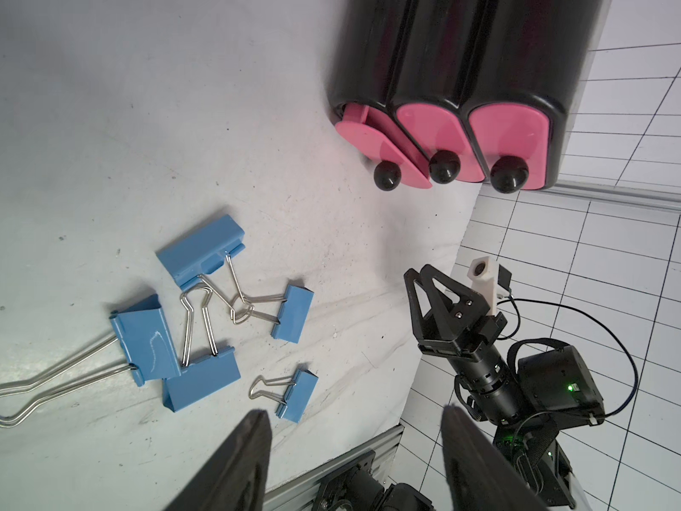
If I'm looking through this camera, how far away is pixel (345, 337)? Measure in m. Just the number. Answer: 0.414
Depth of pixel (159, 462) from the viewer? Measure in m. Just the number. Answer: 0.223
How far from pixel (401, 118) is pixel (269, 492)? Measure in m. Just the number. Answer: 0.429
Between pixel (269, 492) and pixel (22, 442), which is further from where the shot was taken? Answer: pixel (269, 492)
Now determine: pixel (256, 461) or pixel (45, 405), which is farther from the camera? Answer: pixel (45, 405)
0.18 meters: is pixel (401, 118) farther than that from the camera? Return a boolean. Answer: true
In three-dimensional space, how far apart are pixel (345, 337) and pixel (45, 405)? Measure in m. Just the number. Answer: 0.309
